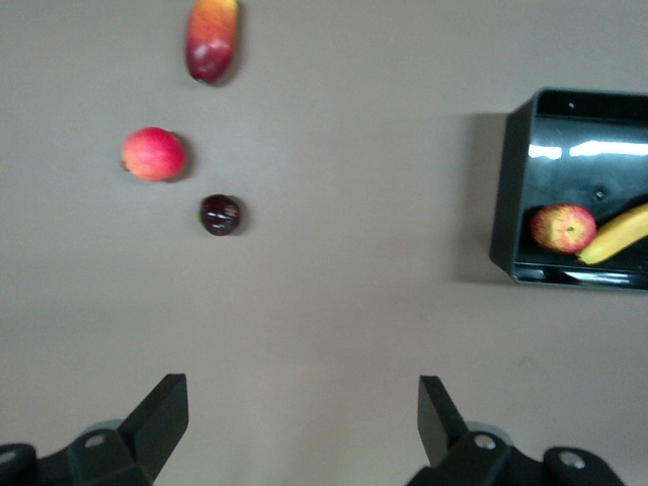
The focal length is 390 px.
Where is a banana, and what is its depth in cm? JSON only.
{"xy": [629, 227], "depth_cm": 54.7}
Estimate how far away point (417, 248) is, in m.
0.598
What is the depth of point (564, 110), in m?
0.536
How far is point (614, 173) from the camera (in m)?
0.572
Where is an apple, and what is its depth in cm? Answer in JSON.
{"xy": [563, 228], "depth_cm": 51.9}
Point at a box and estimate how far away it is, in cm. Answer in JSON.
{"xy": [574, 144], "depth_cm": 56.7}
